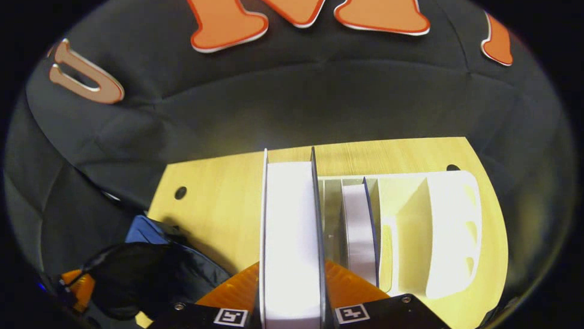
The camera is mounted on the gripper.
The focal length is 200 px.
Operator: I'd like the distance from the camera to the bench located at <217, 196>. I need it in inches.
Robot: ~20.8 inches
Operator: What's the distance from my viewpoint to point <227, 289>? I need it in inches.
Robot: ~3.4 inches
Operator: Between the book located at <290, 256> and point <159, 113>, how much farther out is the latter? I need it in inches.
Robot: ~10.6 inches
Operator: Which is closer: point <400, 52>, point <377, 103>?
Robot: Point <400, 52>
Operator: i need the depth for point <392, 278>
I need it in inches.
Robot: ~11.9 inches
Operator: What's the depth of point <257, 192> in this frame? I need it in inches.
Robot: ~20.1 inches
Operator: depth from camera for point <151, 235>
I need it in inches.
Robot: ~14.0 inches
Operator: How far is the bench located at <217, 196> located from the book located at <290, 256>? I need it in inches.
Robot: ~18.6 inches
